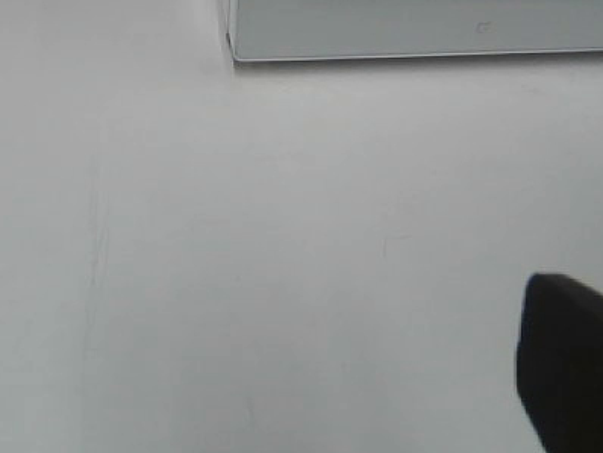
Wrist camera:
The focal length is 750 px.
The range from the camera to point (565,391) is 11.5 centimeters.
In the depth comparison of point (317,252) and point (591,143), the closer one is point (317,252).
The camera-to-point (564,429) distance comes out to 11.7 centimeters.
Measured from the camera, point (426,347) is 41.9 centimeters away.
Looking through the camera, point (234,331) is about 41.2 centimeters away.
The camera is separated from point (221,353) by 40.3 centimeters.
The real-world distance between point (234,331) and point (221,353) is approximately 1.5 centimeters.
